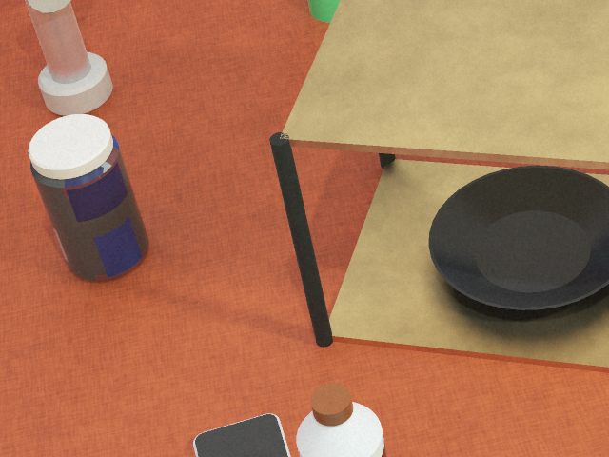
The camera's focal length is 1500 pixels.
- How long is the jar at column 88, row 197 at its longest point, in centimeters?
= 16
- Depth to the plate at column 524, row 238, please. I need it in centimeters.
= 136
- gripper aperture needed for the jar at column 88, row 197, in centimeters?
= 8
